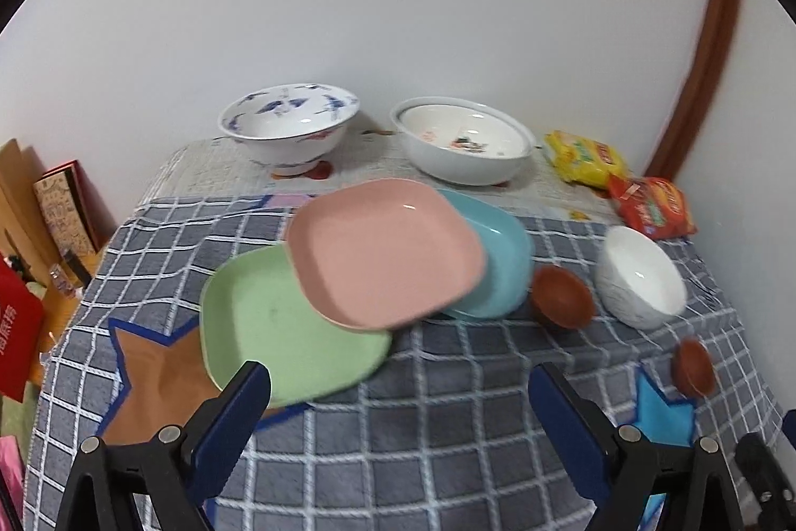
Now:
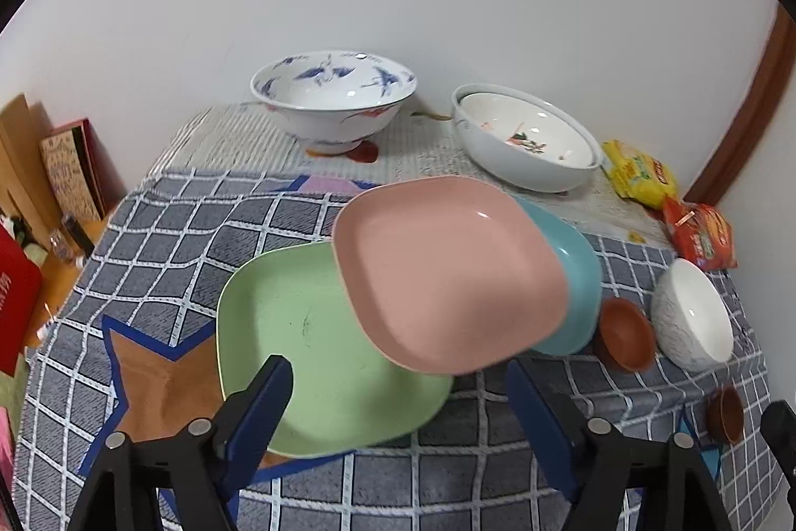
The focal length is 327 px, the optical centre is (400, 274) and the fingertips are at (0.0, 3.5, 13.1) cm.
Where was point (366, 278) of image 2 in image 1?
[315, 267]
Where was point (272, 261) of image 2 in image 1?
[242, 263]
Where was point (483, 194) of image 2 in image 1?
[410, 191]
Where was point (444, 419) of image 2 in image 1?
[386, 375]
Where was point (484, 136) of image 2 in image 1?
[421, 144]
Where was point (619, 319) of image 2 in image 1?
[554, 285]
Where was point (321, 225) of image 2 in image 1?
[283, 233]
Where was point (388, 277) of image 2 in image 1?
[333, 265]
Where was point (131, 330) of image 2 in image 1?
[133, 326]
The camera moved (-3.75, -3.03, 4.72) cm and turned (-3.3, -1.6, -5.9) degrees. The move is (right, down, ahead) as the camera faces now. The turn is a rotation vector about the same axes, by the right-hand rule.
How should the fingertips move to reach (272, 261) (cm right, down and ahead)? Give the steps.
Same point in image 1: (242, 263)
Lens distortion: too large to triangulate
Depth by eye ≈ 22.3 cm
Right of the camera ≈ -9.2 cm
Down from the camera ≈ -0.9 cm
Offset = (right, down, depth) − fingertips = (-9.2, -0.9, 22.3) − (0.0, 3.5, 13.1) = (-9.2, -4.4, 9.2) cm
Between the fingers? no
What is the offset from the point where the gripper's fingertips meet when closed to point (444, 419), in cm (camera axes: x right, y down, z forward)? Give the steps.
Same point in image 1: (386, 375)
Lens distortion: too large to triangulate
Depth by eye ≈ 18.9 cm
Right of the camera ≈ 2.8 cm
Down from the camera ≈ 9.1 cm
Offset = (right, down, depth) − fingertips = (2.8, 9.1, 18.9) − (0.0, 3.5, 13.1) = (2.8, 5.6, 5.8) cm
Between the fingers? no
